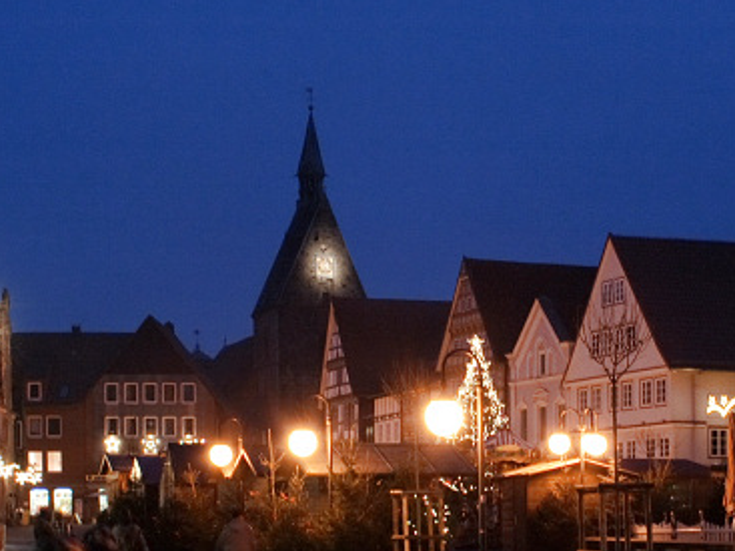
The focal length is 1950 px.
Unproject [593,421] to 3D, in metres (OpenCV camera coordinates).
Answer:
(8.52, 5.51, 72.91)

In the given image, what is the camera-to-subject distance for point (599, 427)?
3045 inches

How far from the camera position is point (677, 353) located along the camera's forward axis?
72256 mm

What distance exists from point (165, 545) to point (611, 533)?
22.2 metres

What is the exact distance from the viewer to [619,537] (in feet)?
75.0

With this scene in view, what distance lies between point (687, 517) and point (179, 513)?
629 inches

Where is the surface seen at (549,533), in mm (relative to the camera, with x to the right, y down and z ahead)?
(4787, 6799, 50902)

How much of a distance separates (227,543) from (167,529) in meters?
18.1

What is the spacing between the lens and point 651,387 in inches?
2911

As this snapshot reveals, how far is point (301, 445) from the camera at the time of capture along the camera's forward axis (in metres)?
39.2

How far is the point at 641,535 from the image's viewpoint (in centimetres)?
4776

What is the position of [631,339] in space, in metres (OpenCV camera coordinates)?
(9.97, 2.42, 72.90)

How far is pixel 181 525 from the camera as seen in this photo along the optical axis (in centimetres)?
4501

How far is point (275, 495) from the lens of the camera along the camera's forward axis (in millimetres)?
36486

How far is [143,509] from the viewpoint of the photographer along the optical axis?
48.8m

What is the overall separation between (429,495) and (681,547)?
11.8 m
